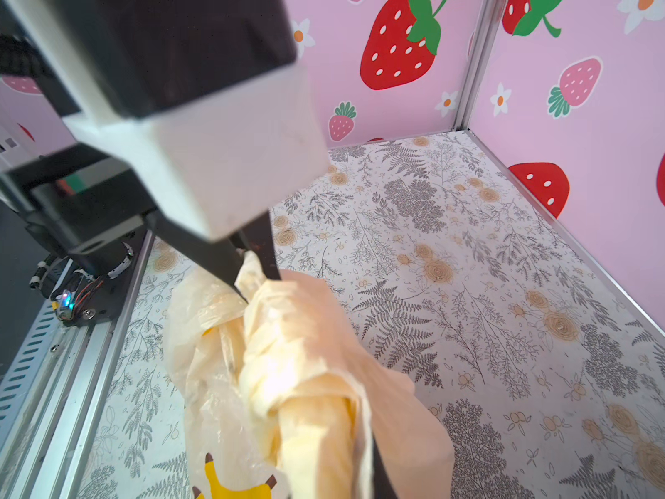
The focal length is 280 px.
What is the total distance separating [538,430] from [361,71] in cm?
67.0

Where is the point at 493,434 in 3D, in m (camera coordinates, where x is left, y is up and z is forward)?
(-0.178, -0.191, 0.304)

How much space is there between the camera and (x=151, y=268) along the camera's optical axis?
47.4 cm

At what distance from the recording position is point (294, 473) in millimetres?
62

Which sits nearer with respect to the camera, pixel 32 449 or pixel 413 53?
pixel 32 449

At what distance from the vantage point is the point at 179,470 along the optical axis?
30.5cm

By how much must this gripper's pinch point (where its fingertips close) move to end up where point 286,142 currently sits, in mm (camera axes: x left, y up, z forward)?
(11, 66, -45)

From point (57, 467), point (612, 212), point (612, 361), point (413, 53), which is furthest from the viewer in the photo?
point (413, 53)

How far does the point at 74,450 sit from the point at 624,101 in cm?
81.9

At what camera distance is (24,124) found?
0.591 metres

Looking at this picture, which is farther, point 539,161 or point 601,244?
point 539,161

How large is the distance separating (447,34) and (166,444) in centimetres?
83.1

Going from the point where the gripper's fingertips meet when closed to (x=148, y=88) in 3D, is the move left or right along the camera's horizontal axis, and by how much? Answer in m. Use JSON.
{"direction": "left", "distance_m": 0.026}

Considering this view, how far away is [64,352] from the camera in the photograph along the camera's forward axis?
390mm

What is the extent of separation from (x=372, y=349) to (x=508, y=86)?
59.3 centimetres

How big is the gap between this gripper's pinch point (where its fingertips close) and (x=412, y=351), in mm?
299

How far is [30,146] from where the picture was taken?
0.623 m

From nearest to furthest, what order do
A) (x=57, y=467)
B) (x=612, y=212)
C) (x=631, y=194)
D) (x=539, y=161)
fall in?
1. (x=57, y=467)
2. (x=631, y=194)
3. (x=612, y=212)
4. (x=539, y=161)

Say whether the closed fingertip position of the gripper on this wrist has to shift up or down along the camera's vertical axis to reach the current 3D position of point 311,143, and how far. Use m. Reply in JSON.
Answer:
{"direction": "up", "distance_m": 0.068}

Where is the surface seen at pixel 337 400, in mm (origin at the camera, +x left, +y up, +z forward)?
(-2, -41, 82)

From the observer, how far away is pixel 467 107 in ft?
2.304

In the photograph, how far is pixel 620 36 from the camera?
1.221 feet

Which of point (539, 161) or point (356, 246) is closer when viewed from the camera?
point (356, 246)

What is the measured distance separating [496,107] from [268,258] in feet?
2.325

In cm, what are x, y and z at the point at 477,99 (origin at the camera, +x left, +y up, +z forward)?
(-36.3, 35.1, 67.5)

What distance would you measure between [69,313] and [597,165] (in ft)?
2.697

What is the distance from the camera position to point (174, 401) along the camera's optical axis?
346 millimetres
